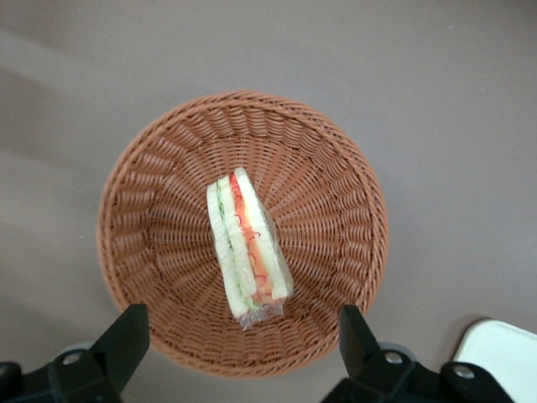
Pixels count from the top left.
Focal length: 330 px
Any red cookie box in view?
No.
At which pixel can you see the sandwich, and how far away, in centimetres?
246,244, 27.6 centimetres
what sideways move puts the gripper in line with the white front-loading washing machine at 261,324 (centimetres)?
Not in the image.
